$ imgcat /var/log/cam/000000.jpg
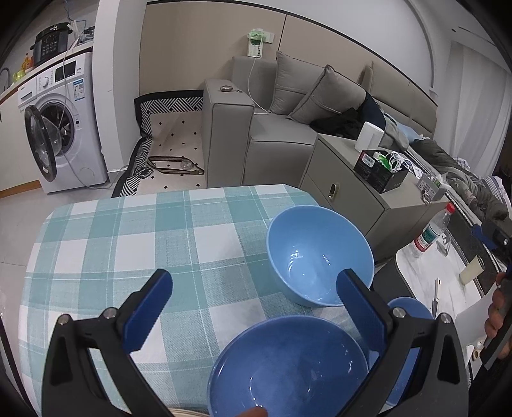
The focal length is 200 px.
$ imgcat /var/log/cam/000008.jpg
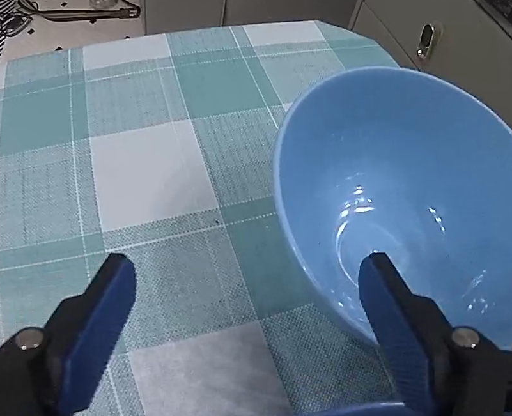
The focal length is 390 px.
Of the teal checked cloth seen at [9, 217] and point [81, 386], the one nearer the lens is point [81, 386].
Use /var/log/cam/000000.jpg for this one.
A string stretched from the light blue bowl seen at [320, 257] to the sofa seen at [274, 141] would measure seven hundred twenty-six millimetres.
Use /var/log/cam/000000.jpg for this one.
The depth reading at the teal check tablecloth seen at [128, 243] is two hundred ninety-six millimetres.
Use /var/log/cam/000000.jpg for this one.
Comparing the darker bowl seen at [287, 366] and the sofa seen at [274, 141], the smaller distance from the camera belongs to the darker bowl.
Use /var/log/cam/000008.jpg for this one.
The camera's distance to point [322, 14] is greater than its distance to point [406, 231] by six hundred fifty-seven millimetres.
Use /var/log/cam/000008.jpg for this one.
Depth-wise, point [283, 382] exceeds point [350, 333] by sixty-three millimetres.
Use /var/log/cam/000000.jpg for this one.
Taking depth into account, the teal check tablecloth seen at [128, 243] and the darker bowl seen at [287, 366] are three hundred nineteen millimetres apart.
